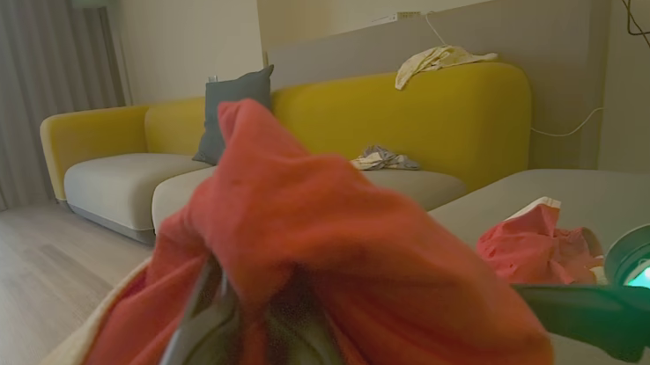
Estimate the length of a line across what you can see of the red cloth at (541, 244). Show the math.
Actual size ≈ 16.1 cm
Edge pixels: (477, 244), (599, 244)
Apparent size = 599 - 477 = 122 px
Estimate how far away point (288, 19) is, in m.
2.464
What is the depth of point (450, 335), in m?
0.088
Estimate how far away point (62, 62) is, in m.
3.399
